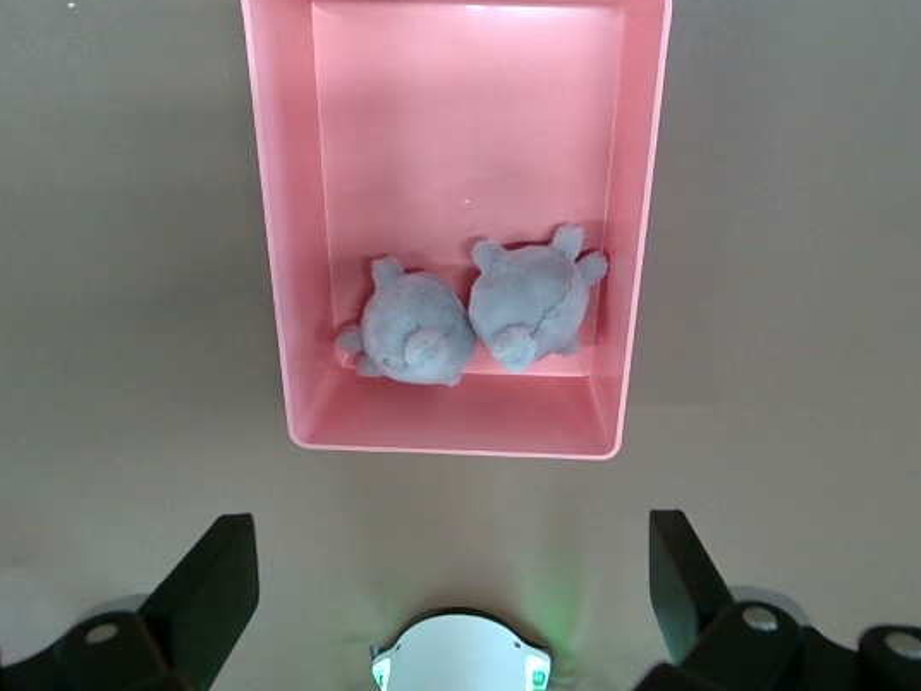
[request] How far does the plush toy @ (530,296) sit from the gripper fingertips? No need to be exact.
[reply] Close to 31 centimetres.
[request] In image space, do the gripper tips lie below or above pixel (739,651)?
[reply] In the camera image, the gripper tips are above pixel (739,651).
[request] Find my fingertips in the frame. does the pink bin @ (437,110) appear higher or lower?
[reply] In the frame, the pink bin @ (437,110) appears higher than the fingertips.
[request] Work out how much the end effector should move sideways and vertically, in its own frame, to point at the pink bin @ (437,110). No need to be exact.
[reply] It's 3 centimetres to the left and 15 centimetres up.
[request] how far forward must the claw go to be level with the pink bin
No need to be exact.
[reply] The pink bin: 34 centimetres.
